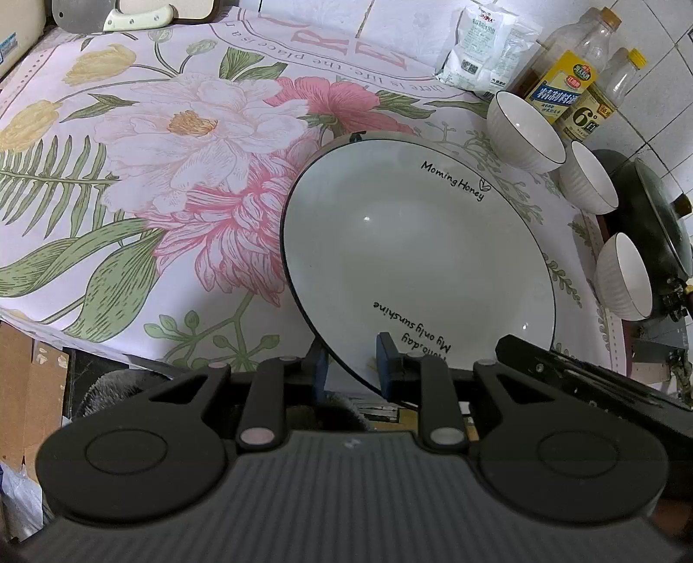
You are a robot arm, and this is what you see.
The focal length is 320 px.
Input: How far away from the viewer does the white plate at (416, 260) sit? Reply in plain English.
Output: The photo places the white plate at (416, 260) at a depth of 22.4 centimetres.
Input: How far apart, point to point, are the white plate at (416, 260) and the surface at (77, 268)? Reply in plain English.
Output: Going straight from the white plate at (416, 260) to the surface at (77, 268) covers 24.7 centimetres.
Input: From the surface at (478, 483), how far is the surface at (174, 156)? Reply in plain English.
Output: The surface at (478, 483) and the surface at (174, 156) are 27.8 centimetres apart.
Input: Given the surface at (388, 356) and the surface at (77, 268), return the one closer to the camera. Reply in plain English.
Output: When the surface at (388, 356) and the surface at (77, 268) are compared by distance to the camera, the closer is the surface at (388, 356).
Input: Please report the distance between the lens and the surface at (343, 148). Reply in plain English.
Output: The photo places the surface at (343, 148) at a depth of 20.3 centimetres.
